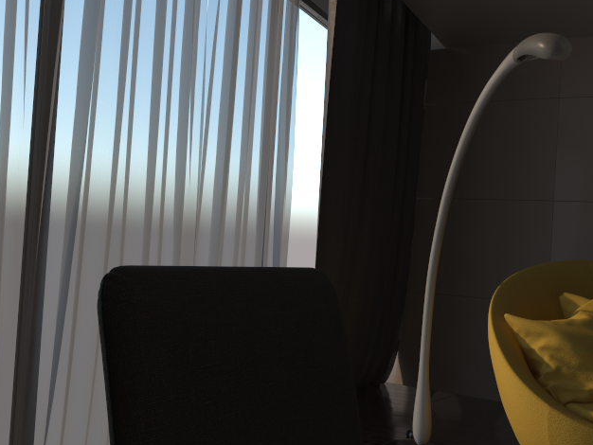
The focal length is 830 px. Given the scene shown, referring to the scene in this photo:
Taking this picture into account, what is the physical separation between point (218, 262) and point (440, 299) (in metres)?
2.48

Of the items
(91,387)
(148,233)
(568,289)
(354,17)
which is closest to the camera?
(91,387)

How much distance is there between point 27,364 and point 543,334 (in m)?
2.05

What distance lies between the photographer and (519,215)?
223 inches

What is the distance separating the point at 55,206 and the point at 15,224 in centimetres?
22

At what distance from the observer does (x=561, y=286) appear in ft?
13.2

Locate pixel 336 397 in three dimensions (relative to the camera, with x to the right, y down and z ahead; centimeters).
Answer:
(4, 18, 84)

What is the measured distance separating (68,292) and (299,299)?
2385 millimetres

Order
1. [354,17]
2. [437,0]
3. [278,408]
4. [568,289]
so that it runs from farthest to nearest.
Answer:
[437,0] → [354,17] → [568,289] → [278,408]

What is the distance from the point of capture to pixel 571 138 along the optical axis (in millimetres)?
5485

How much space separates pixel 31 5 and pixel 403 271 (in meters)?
3.60

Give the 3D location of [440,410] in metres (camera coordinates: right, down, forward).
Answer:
(0.92, 1.19, 5.23)

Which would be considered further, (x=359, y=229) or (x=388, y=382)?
(x=388, y=382)

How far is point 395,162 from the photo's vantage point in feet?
17.8

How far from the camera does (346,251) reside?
4847 mm

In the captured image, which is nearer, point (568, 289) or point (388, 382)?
point (568, 289)

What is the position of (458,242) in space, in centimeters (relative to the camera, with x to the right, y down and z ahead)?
(117, 15, 592)

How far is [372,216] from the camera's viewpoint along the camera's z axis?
201 inches

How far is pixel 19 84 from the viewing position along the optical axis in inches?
108

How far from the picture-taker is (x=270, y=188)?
4584 mm

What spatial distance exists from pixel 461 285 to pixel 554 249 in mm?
727

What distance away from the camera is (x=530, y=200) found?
563 cm

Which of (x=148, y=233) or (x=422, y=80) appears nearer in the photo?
(x=148, y=233)
